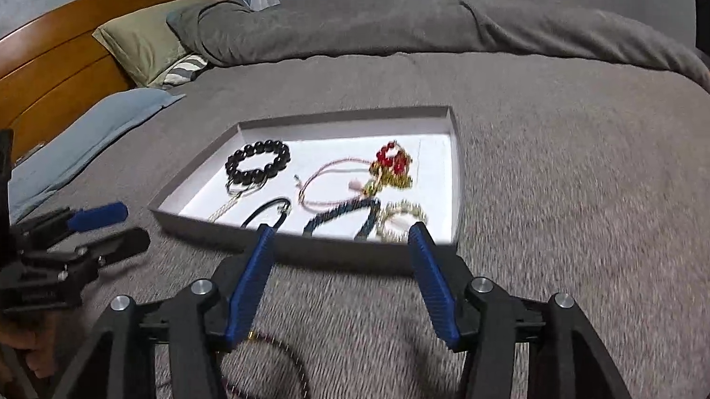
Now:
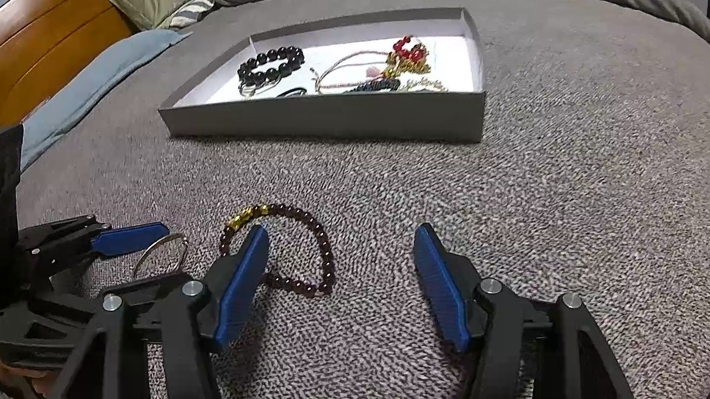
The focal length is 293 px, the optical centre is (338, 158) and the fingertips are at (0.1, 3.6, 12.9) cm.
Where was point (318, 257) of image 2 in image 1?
[297, 386]
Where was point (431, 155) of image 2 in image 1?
[402, 293]
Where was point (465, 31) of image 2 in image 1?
[451, 131]
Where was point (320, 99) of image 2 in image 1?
[302, 238]
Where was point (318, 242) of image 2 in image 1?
[297, 373]
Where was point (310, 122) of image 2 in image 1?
[293, 252]
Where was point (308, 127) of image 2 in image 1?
[291, 255]
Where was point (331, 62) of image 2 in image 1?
[315, 169]
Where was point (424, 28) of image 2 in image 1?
[409, 125]
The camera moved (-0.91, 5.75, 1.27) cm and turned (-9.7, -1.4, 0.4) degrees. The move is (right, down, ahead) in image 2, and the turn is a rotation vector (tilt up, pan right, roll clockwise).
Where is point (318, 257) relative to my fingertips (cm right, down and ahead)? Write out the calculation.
Match in image 1: (297, 386)
Lens distortion: too large to triangulate
Depth ≈ 13.2 cm
Right of the camera = (x - centre x) · depth / focal length = (318 - 338) · 13.2 / 293 = -0.9 cm
Down from the camera = (y - centre y) · depth / focal length = (257 - 158) · 13.2 / 293 = 4.5 cm
Offset = (right, down, depth) - fingertips = (-0.9, 4.5, 13.2) - (0.1, 3.6, 12.9) = (-1.0, 0.9, 0.3) cm
Between the fingers? maybe
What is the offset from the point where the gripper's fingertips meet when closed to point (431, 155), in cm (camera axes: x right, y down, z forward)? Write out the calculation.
Match in image 1: (402, 293)
Lens distortion: too large to triangulate
Depth ≈ 16.6 cm
Right of the camera ≈ 5.5 cm
Down from the camera ≈ -0.2 cm
Offset = (right, down, depth) - fingertips = (5.5, -0.2, 16.6) - (0.1, 3.6, 12.9) = (5.4, -3.8, 3.7) cm
Between the fingers? no
